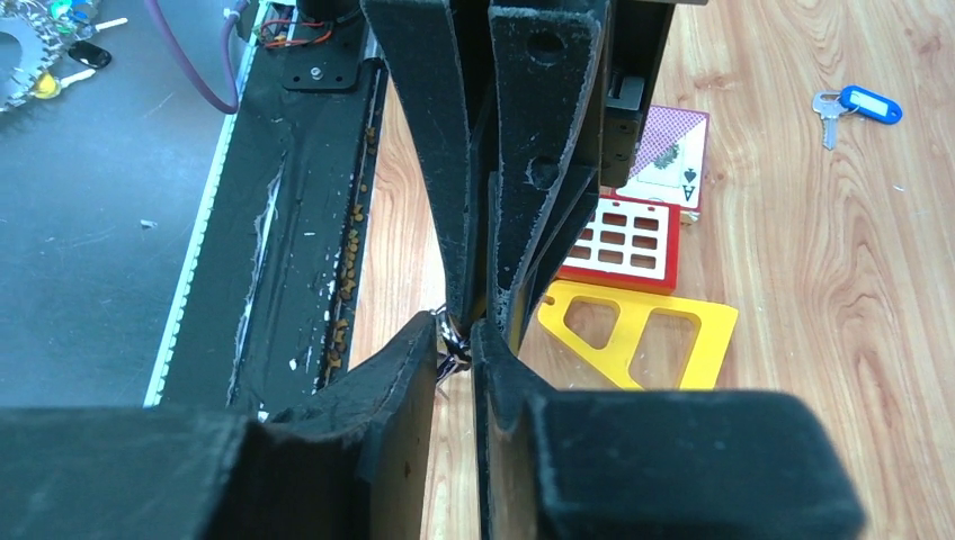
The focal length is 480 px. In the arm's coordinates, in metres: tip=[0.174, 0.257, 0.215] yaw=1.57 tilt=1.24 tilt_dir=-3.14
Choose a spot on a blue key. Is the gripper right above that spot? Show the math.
Blue key: pixel (864, 101)
Spot straight below the gripper: (453, 325)
Gap right in the picture ≈ 0.314 m
Gap up in the picture ≈ 0.222 m
Picture right, in the arm's axes = (cos(yaw), sin(yaw)) = (cos(1.57), sin(1.57)) = (0.001, 1.000)
Picture up, in the arm's axes = (-sin(yaw), cos(yaw)) = (-1.000, 0.001)
Move = gap right · picture right + gap up · picture up = 0.314 · (0.001, 1.000) + 0.222 · (-1.000, 0.001) = (-0.222, 0.314) m
Target = tip + move = (0.174, 0.257) + (-0.222, 0.314) = (-0.048, 0.571) m
Distance to move = √((-0.222)² + 0.314²) = 0.385 m
Lined up (within 0.02 m)? 0.385 ≥ 0.02, so no
